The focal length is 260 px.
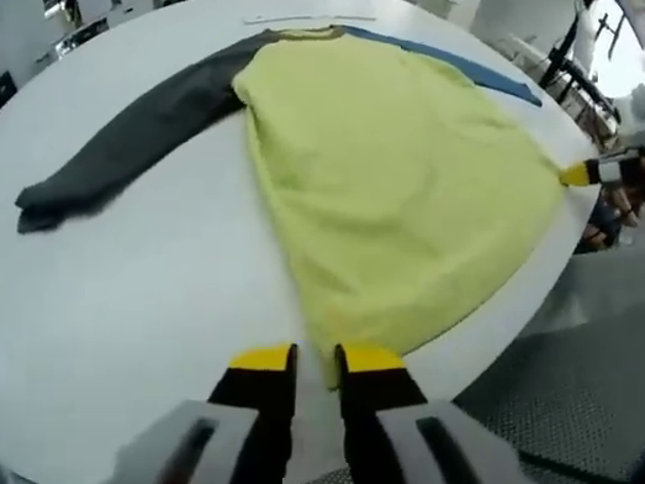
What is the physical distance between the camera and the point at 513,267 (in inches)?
6.46

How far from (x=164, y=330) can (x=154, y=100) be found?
0.790 feet

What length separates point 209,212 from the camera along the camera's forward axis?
159 millimetres

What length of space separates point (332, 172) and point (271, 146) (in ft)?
0.168

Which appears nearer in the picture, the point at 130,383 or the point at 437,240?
the point at 130,383

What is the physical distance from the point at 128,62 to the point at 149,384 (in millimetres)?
490

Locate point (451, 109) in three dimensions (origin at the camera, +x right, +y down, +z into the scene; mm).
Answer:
(155, -155, 252)

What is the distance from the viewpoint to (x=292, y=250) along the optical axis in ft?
0.497

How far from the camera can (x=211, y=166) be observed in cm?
17.7

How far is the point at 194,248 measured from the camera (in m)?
0.147

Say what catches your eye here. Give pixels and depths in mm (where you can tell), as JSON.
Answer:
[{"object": "white table", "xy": [93, 303]}, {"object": "garment", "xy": [389, 179], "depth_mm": 185}]

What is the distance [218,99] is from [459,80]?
0.327m

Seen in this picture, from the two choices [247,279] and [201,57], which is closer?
[247,279]

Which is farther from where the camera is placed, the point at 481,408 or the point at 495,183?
the point at 495,183

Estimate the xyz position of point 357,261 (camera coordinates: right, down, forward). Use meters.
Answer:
(0.020, 0.011, 0.154)

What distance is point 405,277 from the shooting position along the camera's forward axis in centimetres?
15.2

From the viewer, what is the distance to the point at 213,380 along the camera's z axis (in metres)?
0.115

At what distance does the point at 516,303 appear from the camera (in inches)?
5.93
